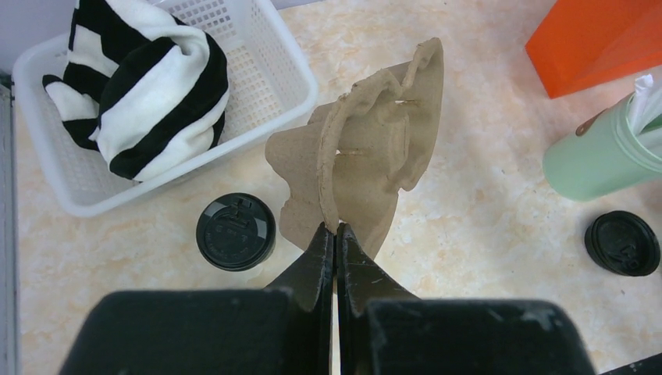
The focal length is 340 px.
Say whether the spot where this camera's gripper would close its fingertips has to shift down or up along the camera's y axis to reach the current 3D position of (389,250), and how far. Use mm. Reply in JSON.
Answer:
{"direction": "down", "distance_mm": 72}

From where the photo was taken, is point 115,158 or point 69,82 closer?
point 115,158

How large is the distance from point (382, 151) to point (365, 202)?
3.1cm

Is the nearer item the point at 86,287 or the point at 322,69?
the point at 86,287

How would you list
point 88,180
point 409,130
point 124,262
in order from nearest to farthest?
point 409,130 < point 88,180 < point 124,262

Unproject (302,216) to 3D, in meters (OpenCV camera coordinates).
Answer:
(-0.017, 0.014, 0.168)

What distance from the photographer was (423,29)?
0.609m

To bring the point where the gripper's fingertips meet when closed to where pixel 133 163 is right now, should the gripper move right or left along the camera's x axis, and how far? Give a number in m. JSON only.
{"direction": "left", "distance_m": 0.244}

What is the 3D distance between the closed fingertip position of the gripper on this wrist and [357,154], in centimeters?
5.9

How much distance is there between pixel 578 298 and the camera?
0.479 m

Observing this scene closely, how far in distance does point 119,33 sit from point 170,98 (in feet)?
0.407

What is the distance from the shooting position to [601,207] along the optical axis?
1.703ft

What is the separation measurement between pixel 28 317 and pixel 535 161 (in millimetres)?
776

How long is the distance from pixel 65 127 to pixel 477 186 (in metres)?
0.600

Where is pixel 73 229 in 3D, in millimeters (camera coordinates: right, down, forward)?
(-387, 61, 491)

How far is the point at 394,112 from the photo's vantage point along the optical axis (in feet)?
0.656

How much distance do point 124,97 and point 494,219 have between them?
0.532 meters

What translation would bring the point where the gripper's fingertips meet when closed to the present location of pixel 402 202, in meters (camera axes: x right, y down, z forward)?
(0.100, 0.004, 0.365)

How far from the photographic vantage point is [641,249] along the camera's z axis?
0.483m

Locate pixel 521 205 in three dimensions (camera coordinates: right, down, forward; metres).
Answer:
(0.285, 0.027, 0.518)

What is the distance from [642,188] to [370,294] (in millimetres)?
661

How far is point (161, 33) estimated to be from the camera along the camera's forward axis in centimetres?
43.1

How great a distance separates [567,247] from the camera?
500 millimetres

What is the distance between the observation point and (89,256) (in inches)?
18.90

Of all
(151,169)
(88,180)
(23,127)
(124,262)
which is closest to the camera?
(151,169)

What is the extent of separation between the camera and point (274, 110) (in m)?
0.549

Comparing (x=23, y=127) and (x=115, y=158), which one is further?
(x=23, y=127)
